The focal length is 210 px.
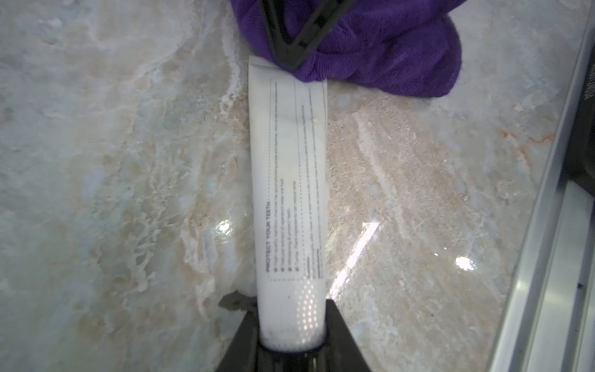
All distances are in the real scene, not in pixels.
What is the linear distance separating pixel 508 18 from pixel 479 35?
46 mm

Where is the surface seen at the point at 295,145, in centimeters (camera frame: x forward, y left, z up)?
(11.1, 0.1, 2.0)

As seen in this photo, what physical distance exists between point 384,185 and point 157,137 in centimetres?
12.8

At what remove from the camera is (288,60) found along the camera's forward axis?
11.6 cm

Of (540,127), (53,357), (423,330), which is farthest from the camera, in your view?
(540,127)

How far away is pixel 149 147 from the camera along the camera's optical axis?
0.350 feet

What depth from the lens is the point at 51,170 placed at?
0.097 m

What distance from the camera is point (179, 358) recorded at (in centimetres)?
8.8

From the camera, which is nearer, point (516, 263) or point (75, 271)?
point (75, 271)

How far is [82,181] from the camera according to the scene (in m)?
0.098

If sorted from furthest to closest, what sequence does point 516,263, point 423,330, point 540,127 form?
point 540,127 → point 516,263 → point 423,330

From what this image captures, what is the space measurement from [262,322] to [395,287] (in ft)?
0.247

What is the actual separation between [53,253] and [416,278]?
17.5 centimetres

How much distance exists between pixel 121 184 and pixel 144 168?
1.2 cm

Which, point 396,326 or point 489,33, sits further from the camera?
point 489,33

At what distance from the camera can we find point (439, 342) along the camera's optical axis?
11.1 cm

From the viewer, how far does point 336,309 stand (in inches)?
3.35

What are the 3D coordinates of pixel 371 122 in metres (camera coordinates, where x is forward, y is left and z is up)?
(0.137, -0.048, 0.039)

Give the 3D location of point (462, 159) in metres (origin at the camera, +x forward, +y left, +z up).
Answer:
(0.144, -0.112, 0.017)

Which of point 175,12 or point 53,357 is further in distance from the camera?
point 175,12

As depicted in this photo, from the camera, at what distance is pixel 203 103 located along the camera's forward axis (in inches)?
4.63

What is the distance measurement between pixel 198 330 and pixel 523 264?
0.623ft

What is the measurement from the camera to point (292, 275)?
82 millimetres
